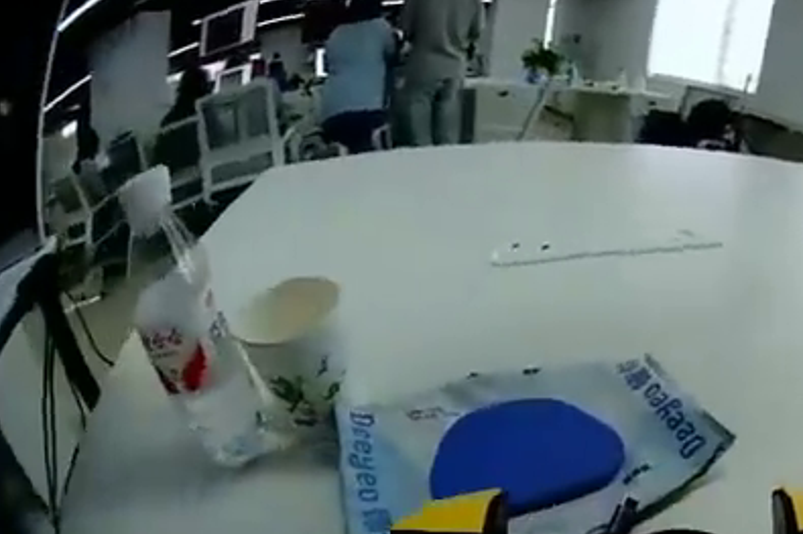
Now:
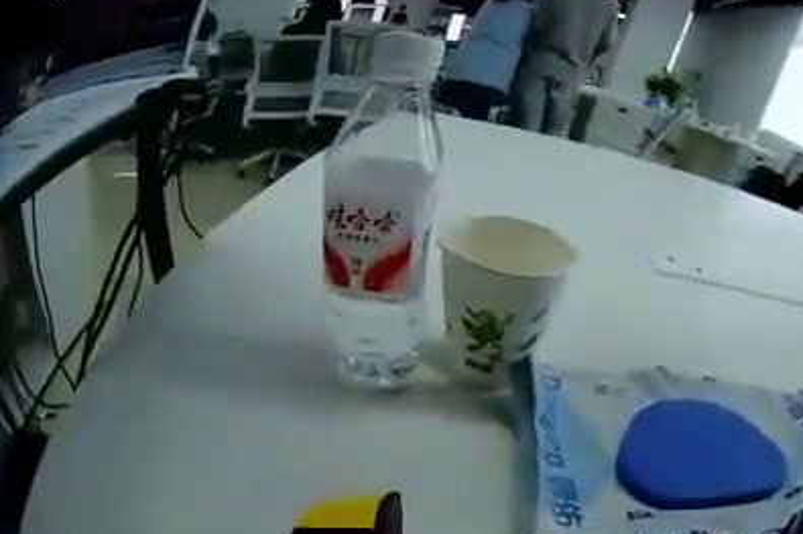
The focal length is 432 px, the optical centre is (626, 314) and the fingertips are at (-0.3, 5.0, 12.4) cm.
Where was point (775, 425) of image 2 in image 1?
[611, 403]
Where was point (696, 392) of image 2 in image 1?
[517, 390]
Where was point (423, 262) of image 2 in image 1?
[225, 352]
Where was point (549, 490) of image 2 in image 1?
[364, 525]
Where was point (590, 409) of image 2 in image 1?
[405, 436]
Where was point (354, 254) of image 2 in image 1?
[170, 367]
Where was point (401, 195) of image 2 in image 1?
[180, 310]
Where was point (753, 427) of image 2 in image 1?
[581, 412]
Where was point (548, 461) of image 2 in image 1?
[361, 498]
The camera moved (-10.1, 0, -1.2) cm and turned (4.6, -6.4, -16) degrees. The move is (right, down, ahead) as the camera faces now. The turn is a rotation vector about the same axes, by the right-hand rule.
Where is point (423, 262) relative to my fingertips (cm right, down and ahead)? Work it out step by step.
In image 1: (225, 352)
Lens distortion: too large to triangulate
Depth ≈ 18.6 cm
Right of the camera ≈ -9.5 cm
Down from the camera ≈ -2.4 cm
Offset = (right, down, depth) - fingertips = (-9.5, -2.4, 18.6) - (-0.3, 5.0, 12.4) = (-9.2, -7.4, 6.2) cm
Between the fingers? no
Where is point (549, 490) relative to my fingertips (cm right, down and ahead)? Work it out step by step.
In image 1: (364, 525)
Lens distortion: too large to triangulate
Depth ≈ 18.4 cm
Right of the camera ≈ -3.5 cm
Down from the camera ≈ 8.0 cm
Offset = (right, down, depth) - fingertips = (-3.5, 8.0, 18.4) - (-0.3, 5.0, 12.4) = (-3.2, 3.0, 6.0) cm
Between the fingers? no
